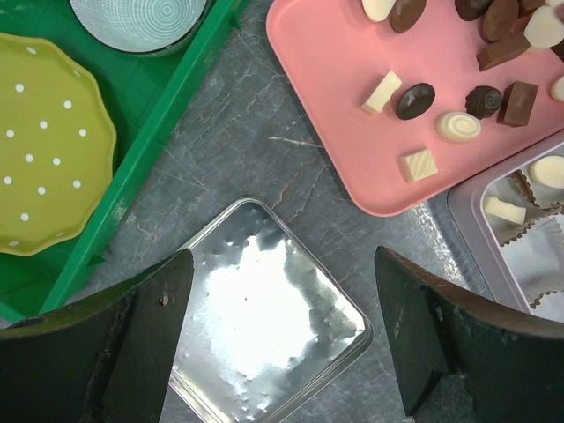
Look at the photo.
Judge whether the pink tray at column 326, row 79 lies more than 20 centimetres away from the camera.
Yes
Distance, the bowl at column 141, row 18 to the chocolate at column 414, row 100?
~24.5 centimetres
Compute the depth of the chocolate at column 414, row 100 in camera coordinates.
~29.2 centimetres
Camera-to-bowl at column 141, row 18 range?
~29.5 centimetres
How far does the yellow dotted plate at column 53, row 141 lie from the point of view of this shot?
~31.7 centimetres
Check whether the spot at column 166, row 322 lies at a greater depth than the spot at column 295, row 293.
No
